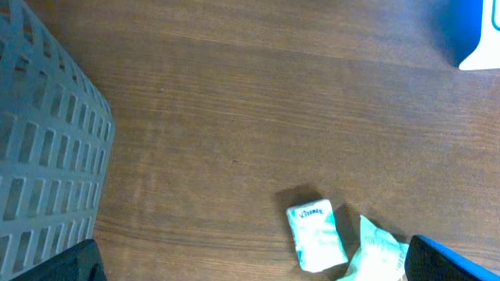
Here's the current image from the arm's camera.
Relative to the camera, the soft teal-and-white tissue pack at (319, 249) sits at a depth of 35.1 cm.
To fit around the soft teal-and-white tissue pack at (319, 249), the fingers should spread 4.9 cm.
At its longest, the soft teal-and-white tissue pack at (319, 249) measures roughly 7.5 cm.
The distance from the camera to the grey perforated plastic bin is 21.3 cm.
